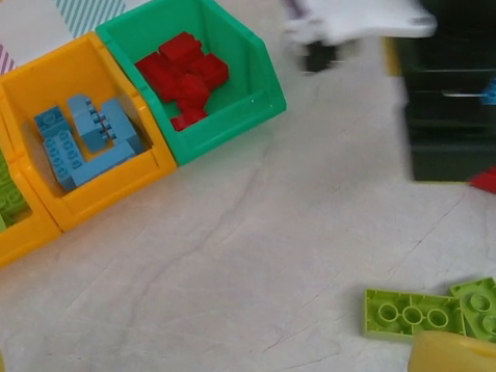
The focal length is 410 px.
Query: Laying a cloth over one half of the frame, right or left, which half leaves the light-blue lego seen at 63,152 uncovered?
[A] right
[B] left
Result: [A] right
Query: Gust hitting the orange bin seen at 81,68 on its centre-facing side: would it move left or right in the photo?
[A] right
[B] left
Result: [B] left
Query: Sliding the camera sideways to get the orange bin seen at 81,68 out of the shot quickest, which way should it move, right or left?
[A] right
[B] left
Result: [A] right
